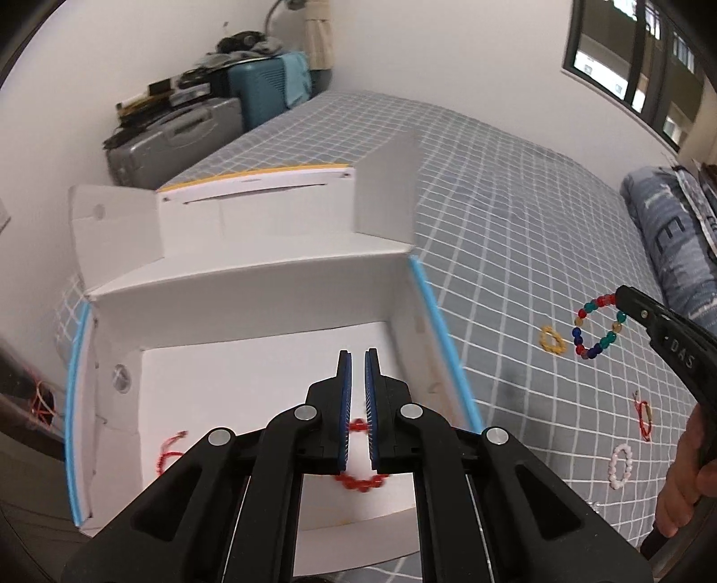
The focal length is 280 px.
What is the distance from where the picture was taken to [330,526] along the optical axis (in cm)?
19.3

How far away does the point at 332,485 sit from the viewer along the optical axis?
0.720ft

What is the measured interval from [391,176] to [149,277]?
26.7 centimetres

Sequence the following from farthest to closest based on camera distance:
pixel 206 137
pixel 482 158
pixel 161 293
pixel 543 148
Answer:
pixel 543 148
pixel 482 158
pixel 206 137
pixel 161 293

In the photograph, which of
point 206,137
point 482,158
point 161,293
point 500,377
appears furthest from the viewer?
point 482,158

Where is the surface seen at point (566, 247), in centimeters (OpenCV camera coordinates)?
(51.0, -11.5, 52.3)

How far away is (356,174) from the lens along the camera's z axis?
1.405 feet

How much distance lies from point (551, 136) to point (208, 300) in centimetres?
125.7

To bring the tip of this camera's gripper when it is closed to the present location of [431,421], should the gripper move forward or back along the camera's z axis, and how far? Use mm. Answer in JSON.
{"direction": "back", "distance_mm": 60}

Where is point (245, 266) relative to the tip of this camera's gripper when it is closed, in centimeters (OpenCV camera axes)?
(-9.2, -5.8, 8.5)

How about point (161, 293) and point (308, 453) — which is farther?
point (161, 293)

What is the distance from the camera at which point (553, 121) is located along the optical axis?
726 mm

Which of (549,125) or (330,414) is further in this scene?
(549,125)

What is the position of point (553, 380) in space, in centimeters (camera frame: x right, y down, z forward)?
(27.2, 11.8, 29.8)

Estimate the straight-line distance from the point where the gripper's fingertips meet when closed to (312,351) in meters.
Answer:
0.18

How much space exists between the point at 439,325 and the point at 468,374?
0.14 metres

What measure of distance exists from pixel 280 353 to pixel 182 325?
117 millimetres

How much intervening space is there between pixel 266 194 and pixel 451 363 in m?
0.37

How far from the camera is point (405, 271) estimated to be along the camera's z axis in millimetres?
255

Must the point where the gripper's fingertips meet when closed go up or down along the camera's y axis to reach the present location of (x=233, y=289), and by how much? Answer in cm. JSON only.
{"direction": "up", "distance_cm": 3.9}

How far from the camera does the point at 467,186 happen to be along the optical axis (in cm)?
62.2

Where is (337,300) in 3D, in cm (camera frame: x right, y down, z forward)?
(-2.0, 0.6, 28.1)

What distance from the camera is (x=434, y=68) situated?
2.617 ft

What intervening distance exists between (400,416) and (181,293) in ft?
0.75

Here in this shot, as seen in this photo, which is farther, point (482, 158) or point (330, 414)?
point (482, 158)

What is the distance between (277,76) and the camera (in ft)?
2.46

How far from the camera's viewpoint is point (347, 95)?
3.071 feet
